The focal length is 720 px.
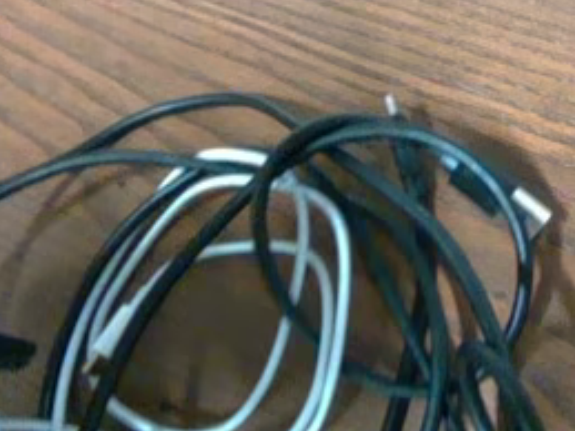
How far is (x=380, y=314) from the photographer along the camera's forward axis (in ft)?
0.691

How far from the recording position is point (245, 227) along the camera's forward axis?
241mm

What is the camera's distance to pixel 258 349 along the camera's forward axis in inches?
8.72

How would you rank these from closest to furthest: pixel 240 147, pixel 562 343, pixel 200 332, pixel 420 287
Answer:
pixel 562 343, pixel 420 287, pixel 200 332, pixel 240 147

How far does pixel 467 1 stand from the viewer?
0.800 ft

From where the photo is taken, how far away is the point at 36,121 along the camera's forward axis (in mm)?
296

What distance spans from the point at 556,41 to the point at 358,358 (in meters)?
0.119

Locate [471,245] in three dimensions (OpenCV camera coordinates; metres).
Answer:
(0.055, 0.009, 0.208)

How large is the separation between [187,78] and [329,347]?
0.394 feet

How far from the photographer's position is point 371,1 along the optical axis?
0.259 m

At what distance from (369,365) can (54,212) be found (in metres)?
0.132

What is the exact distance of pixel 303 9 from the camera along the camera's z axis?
0.883 feet

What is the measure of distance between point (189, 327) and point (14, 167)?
0.338 feet

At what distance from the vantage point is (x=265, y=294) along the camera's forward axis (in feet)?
0.749

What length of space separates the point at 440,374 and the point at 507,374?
0.063 ft

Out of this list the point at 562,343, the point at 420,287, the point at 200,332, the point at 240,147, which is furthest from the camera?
the point at 240,147

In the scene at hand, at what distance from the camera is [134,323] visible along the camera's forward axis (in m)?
0.238

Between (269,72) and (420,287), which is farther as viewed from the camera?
(269,72)

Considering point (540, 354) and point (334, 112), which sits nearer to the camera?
point (540, 354)

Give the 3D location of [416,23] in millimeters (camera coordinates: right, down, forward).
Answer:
(45, -66, 248)

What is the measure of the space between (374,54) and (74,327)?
0.436 feet

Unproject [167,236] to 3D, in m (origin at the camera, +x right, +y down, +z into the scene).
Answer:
(-0.038, 0.007, 0.251)

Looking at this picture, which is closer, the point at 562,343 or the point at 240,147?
the point at 562,343
